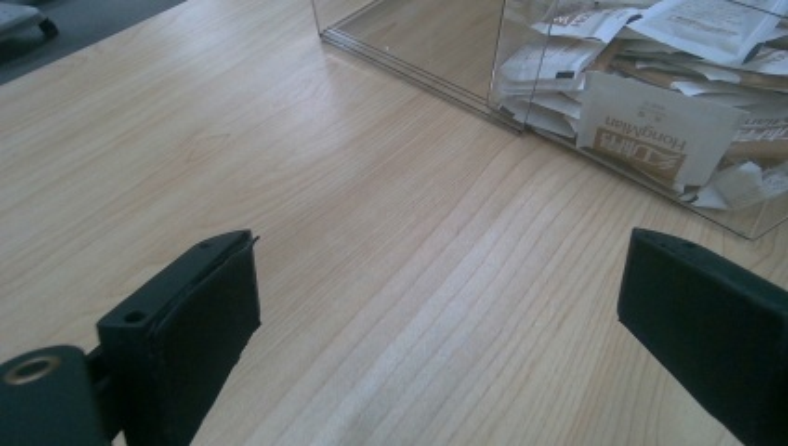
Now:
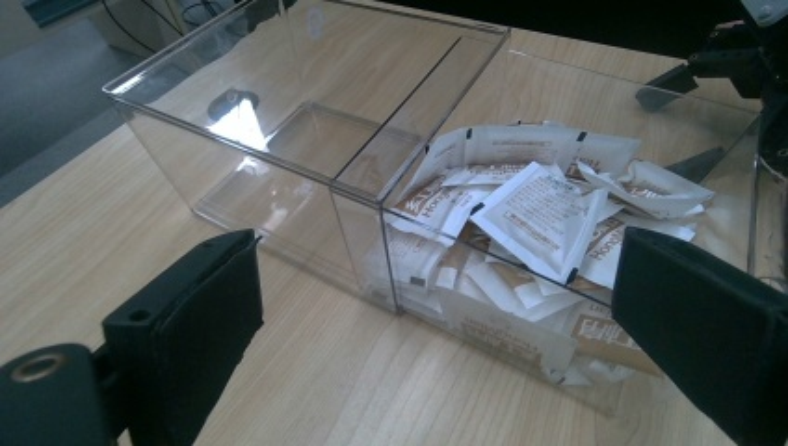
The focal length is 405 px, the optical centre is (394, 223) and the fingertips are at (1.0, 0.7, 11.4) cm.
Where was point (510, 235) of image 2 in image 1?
[674, 34]
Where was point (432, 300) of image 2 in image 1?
[571, 106]
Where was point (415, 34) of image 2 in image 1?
out of view
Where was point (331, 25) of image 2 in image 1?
out of view
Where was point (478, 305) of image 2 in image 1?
[632, 91]
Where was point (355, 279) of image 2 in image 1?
[484, 100]
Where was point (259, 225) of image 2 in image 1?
[390, 50]
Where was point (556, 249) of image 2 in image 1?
[734, 35]
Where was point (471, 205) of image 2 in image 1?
[627, 16]
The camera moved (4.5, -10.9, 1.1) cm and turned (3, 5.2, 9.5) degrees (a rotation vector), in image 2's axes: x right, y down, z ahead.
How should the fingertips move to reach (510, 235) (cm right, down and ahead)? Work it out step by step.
Match in image 1: (674, 34)
Lens distortion: small
Corrected for the turn = (674, 34) rotated by (-3, -5.2, -9.5) degrees = (587, 31)
Disparity in y = 31 − 235 = -204 px
Pixels from centre = 31 − 223 = -192 px
Depth = (focal length × move down − pixels from centre × move ahead) / disparity = (405 × (-10.9) − (-192) × 1.1) / (-204) = (-4414.5 − (-211.2)) / (-204) = -4203.3 / (-204) = 20.6 cm
Right of the camera = (x − centre x) × depth / focal length = (510 − 394) × 20.6 / 405 = 5.9 cm
Down from the camera = (y − centre y) × depth / focal length = (235 − 223) × 20.6 / 405 = 0.6 cm
From the fingertips = (right, down, depth) − fingertips = (5.9, 0.6, 20.6) − (1.0, 0.7, 11.4) = (4.9, -0.1, 9.2) cm
Is that point where the fingertips would close? no
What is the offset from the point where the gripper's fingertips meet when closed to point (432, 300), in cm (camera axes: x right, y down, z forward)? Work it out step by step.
Match in image 1: (571, 106)
Lens distortion: small
Corrected for the turn = (571, 106) rotated by (-3, -5.2, -9.5) degrees = (508, 109)
Disparity in y = 109 − 300 = -191 px
Pixels from centre = 109 − 223 = -114 px
Depth = (focal length × move down − pixels from centre × move ahead) / disparity = (405 × (-10.9) − (-114) × 1.1) / (-191) = (-4414.5 − (-125.4)) / (-191) = -4289.1 / (-191) = 22.5 cm
Right of the camera = (x − centre x) × depth / focal length = (432 − 394) × 22.5 / 405 = 2.1 cm
Down from the camera = (y − centre y) × depth / focal length = (300 − 223) × 22.5 / 405 = 4.3 cm
From the fingertips = (right, down, depth) − fingertips = (2.1, 4.3, 22.5) − (1.0, 0.7, 11.4) = (1.1, 3.6, 11.1) cm
Is that point where the fingertips would close? no
